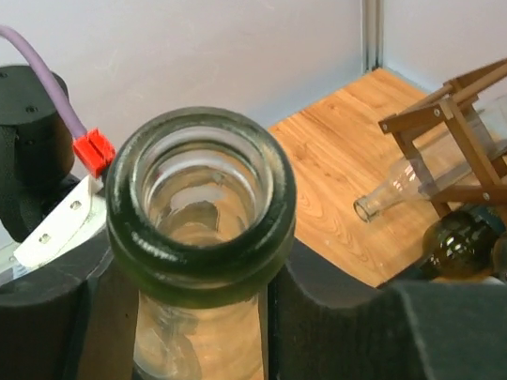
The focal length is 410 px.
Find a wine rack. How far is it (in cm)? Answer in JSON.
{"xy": [445, 107], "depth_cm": 42.3}
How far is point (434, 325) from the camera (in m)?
0.034
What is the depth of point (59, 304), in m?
0.067
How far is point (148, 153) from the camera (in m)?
0.084
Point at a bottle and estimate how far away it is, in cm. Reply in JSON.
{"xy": [201, 190], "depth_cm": 10.0}
